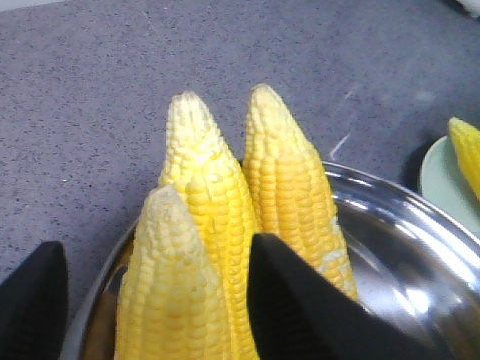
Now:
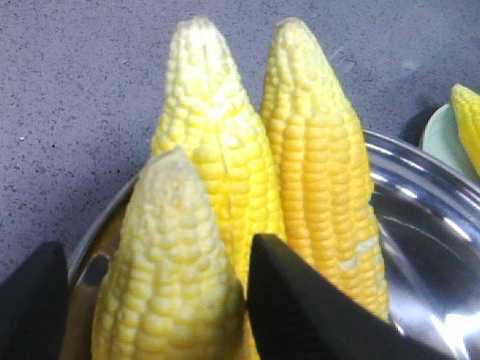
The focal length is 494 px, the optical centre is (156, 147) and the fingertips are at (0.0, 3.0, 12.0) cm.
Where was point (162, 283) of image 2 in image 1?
[159, 274]
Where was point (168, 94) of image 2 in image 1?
[167, 145]
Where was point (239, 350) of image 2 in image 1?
[216, 319]
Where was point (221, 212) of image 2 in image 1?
[207, 229]
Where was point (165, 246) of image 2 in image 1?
[160, 249]
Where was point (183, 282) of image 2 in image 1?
[173, 273]
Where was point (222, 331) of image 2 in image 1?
[202, 306]
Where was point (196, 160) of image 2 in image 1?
[187, 191]
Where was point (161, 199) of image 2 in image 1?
[156, 218]
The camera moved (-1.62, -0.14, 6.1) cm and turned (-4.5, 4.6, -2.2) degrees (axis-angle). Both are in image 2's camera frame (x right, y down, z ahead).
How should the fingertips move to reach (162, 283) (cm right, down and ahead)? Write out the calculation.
Match in image 1: (159, 274)
Lens distortion: small
With the camera's turn undone = (159, 274) rotated by (4.5, -4.6, 2.2) degrees = (115, 233)
Parallax in y = 233 - 283 = -50 px
Pixels from centre = 233 - 147 = 86 px
Depth = (focal length * move down - pixels from centre * move ahead) / parallax = (494 * (-0.14) - 86 * 6.1) / (-50) = (-69.16 - 524.6) / (-50) = -593.76 / (-50) = 11.9 cm
Right of the camera = (x - centre x) * depth / focal length = (162 - 156) * 11.9 / 494 = 0.1 cm
Down from the camera = (y - centre y) * depth / focal length = (283 - 147) * 11.9 / 494 = 3.3 cm
Offset = (right, down, depth) - fingertips = (0.1, 3.3, 11.9) - (0.0, 3.0, 12.0) = (0.1, 0.3, -0.1) cm
Is that point where the fingertips would close? yes
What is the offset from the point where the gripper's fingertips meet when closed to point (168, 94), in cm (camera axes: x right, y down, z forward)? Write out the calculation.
Match in image 1: (167, 145)
Lens distortion: small
With the camera's turn undone = (167, 145) rotated by (4.5, -4.6, 2.2) degrees = (128, 106)
Parallax in x = 128 - 168 = -40 px
Pixels from centre = 128 - 156 = -28 px
Depth = (focal length * move right - pixels from centre * move ahead) / parallax = (494 * (-1.62) - (-28) * 6.1) / (-40) = (-800.28 - (-170.8)) / (-40) = -629.48 / (-40) = 15.7 cm
Right of the camera = (x - centre x) * depth / focal length = (168 - 156) * 15.7 / 494 = 0.4 cm
Down from the camera = (y - centre y) * depth / focal length = (94 - 147) * 15.7 / 494 = -1.7 cm
Offset = (right, down, depth) - fingertips = (0.4, -1.7, 15.7) - (0.0, 3.0, 12.0) = (0.4, -4.7, 3.7) cm
Is that point where the fingertips would close? no
